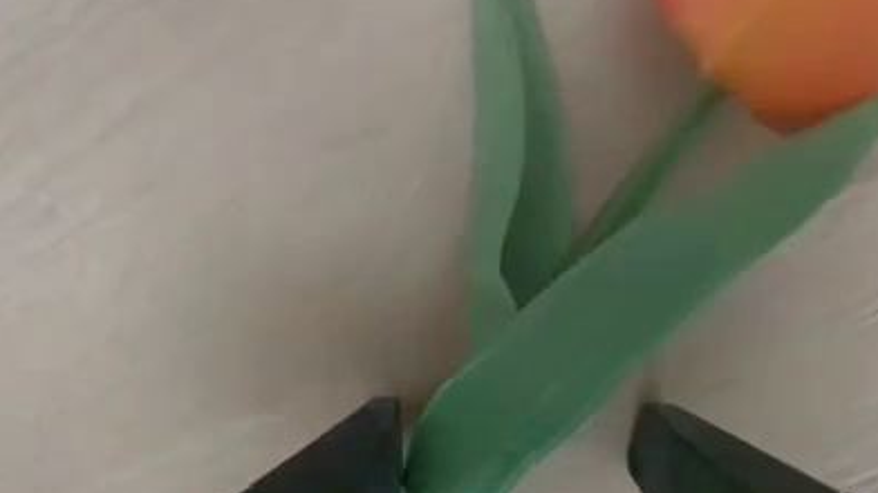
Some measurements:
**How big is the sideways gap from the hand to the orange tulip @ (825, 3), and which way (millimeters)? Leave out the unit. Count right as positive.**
+30

